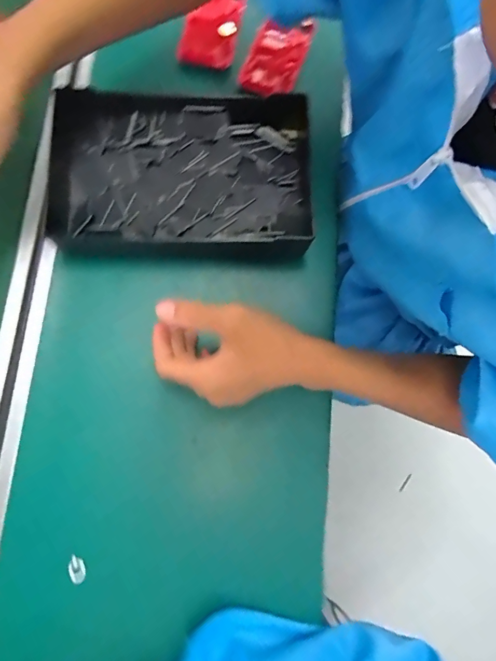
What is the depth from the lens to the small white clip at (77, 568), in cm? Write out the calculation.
Edges: (75, 555), (75, 585)
Physical size parallel to the image plane ≈ 2.7 cm
Size in the image = 585 − 555 = 30 px
Focal length ≈ 400 px
Depth = focal length × physical size ÷ size in the image = 400 × 2.7 ÷ 30 = 36.0 cm
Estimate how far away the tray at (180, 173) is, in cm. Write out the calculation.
Edges: (49, 171), (309, 178)
Physical size parallel to the image plane ≈ 27.1 cm
Size in the image = √((309 − 49)² + (178 − 171)²) = 260 px
Depth = focal length × physical size ÷ size in the image = 400 × 27.1 ÷ 260 = 41.7 cm
